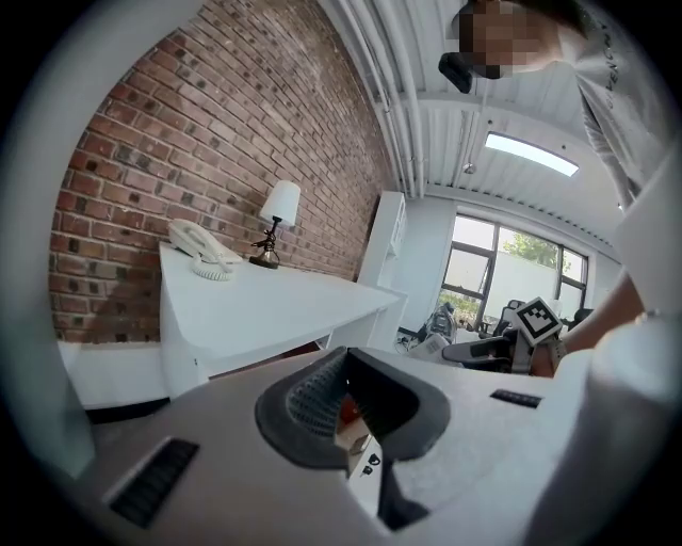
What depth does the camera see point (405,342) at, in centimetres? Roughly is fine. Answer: 211 cm
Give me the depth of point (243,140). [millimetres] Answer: 492 mm
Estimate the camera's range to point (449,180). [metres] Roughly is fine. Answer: 2.39 m
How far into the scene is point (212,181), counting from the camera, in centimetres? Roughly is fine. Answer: 46 cm
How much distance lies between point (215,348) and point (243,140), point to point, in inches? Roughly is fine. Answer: 31 in
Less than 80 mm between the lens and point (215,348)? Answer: no
